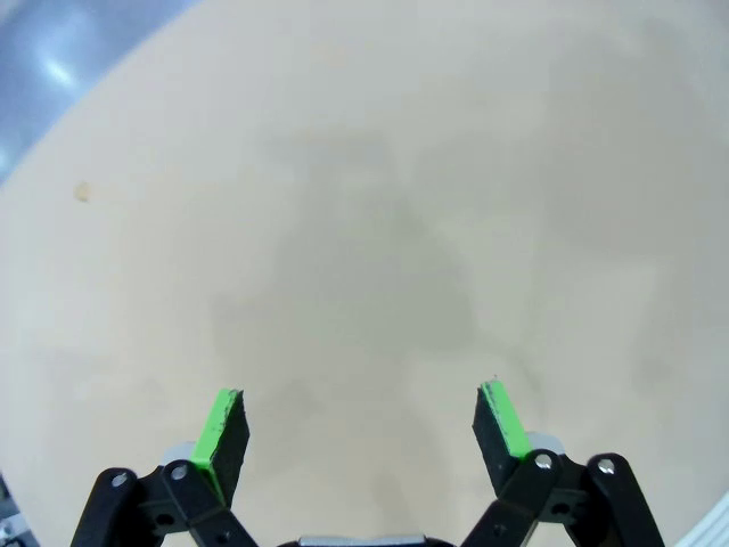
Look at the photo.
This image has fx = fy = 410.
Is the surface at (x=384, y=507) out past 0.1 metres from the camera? yes
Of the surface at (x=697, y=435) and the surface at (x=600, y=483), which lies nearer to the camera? the surface at (x=600, y=483)
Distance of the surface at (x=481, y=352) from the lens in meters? 0.236 metres
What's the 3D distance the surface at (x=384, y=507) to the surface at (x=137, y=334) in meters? 0.202 metres
